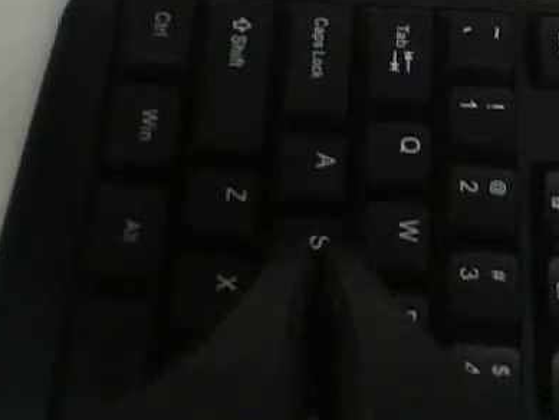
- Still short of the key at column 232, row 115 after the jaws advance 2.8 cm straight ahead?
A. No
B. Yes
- B.
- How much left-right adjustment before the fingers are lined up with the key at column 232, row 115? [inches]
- Left: 0.7 in.
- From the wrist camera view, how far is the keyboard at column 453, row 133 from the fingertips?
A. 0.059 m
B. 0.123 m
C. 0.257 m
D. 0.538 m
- A.
